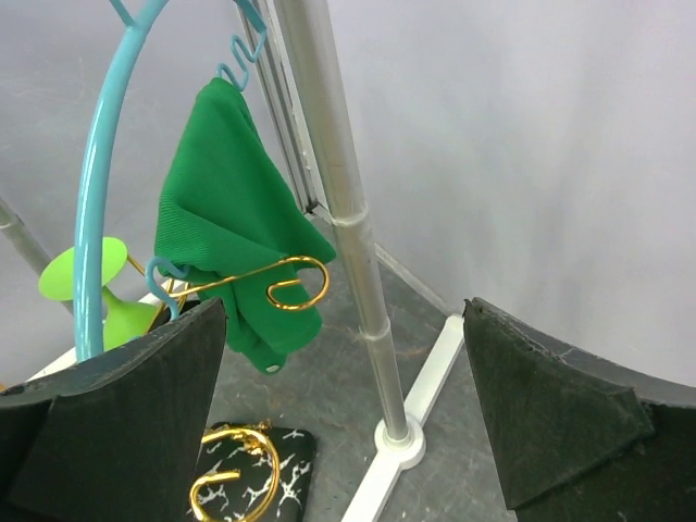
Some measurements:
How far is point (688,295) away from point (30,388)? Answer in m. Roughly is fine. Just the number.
0.39
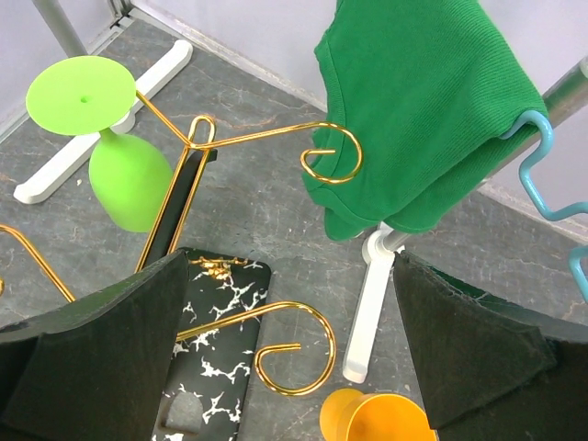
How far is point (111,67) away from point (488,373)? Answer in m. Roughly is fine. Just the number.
0.31
